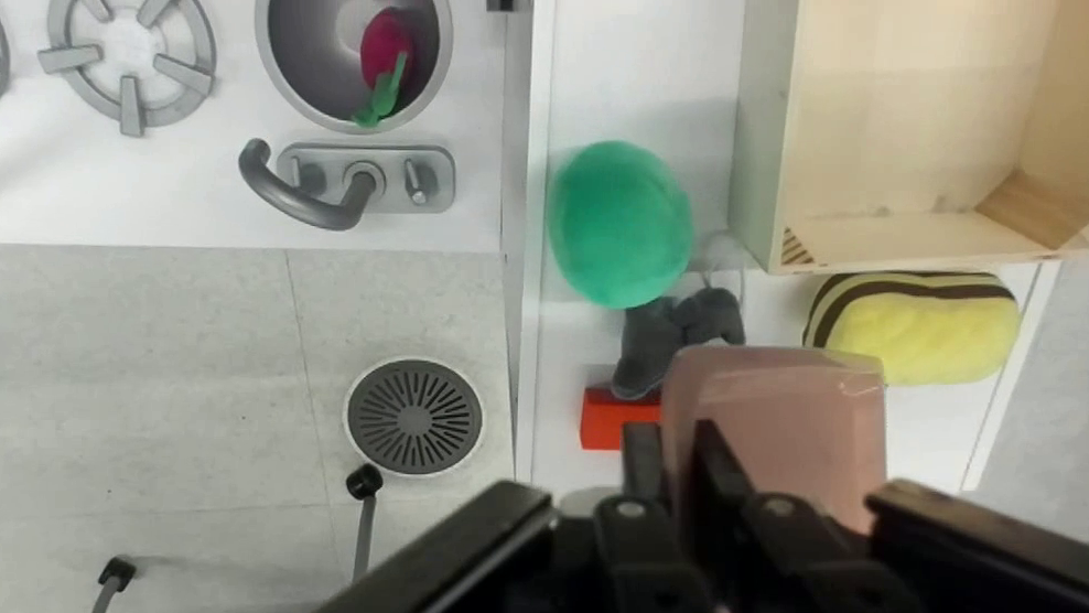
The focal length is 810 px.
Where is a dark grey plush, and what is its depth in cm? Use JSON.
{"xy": [651, 334], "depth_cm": 37.4}
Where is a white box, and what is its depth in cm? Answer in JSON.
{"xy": [640, 78], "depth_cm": 34.1}
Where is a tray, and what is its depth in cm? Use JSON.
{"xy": [784, 410], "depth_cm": 18.3}
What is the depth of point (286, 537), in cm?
153.5
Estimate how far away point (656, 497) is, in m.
0.134
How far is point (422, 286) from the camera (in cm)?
128.6
